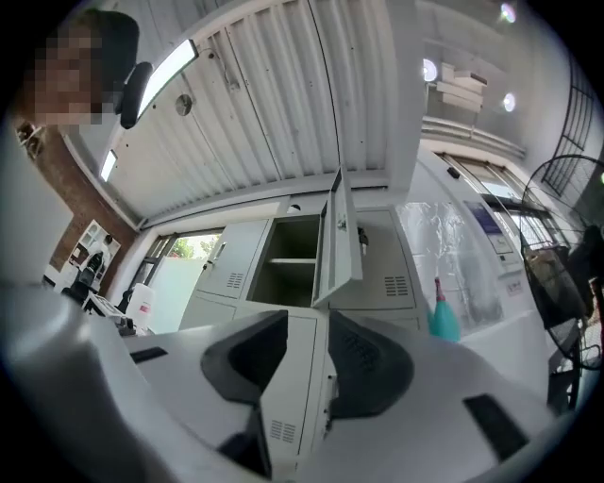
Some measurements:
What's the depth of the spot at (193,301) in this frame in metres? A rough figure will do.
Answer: 0.5
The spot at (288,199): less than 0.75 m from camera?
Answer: Nope
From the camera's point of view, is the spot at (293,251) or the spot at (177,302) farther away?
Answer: spot at (177,302)
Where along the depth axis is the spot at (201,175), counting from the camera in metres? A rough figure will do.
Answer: 1.7
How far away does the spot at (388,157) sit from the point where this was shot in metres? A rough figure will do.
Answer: 1.2
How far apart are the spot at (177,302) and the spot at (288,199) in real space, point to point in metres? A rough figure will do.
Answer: 2.0
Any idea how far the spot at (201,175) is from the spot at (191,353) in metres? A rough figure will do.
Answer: 2.4
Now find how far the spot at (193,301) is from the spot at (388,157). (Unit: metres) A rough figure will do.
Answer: 1.9
